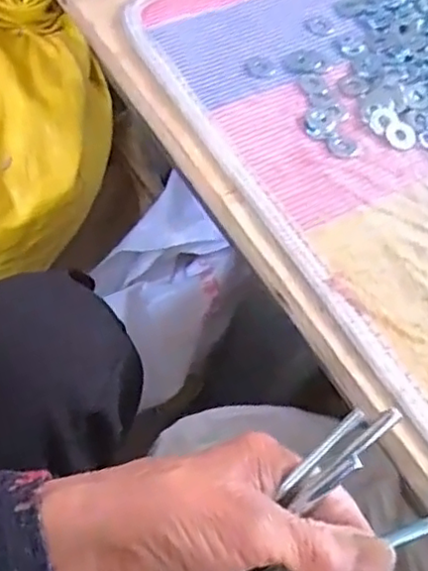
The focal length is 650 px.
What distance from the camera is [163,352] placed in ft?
2.12

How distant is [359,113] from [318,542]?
10.65 inches

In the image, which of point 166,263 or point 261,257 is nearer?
point 261,257

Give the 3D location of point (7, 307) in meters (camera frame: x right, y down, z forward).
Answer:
(-0.119, 0.013, 0.363)

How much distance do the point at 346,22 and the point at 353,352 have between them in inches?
10.51

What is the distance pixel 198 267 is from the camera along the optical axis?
2.252 feet

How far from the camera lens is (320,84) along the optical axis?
44.1cm

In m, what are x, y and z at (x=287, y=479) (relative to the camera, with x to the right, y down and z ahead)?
(0.031, 0.085, 0.299)

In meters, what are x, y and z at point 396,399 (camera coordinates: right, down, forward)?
(0.090, 0.056, 0.342)

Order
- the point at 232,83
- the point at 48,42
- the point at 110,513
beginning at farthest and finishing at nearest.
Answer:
the point at 48,42 → the point at 232,83 → the point at 110,513

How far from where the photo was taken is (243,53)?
1.466 ft

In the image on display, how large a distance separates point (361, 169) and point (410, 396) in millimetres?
144

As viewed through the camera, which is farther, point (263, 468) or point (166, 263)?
point (166, 263)

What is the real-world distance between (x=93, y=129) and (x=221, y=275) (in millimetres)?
193

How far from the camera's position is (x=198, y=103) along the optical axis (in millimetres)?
418

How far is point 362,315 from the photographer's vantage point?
35.6 centimetres

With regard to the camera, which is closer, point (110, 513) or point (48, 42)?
point (110, 513)

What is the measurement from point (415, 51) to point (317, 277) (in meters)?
0.20

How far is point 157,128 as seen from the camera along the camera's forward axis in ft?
1.37

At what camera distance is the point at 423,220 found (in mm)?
394

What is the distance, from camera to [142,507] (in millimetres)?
266

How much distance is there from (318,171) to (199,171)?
2.84 inches

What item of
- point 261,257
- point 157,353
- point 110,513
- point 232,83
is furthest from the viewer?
point 157,353
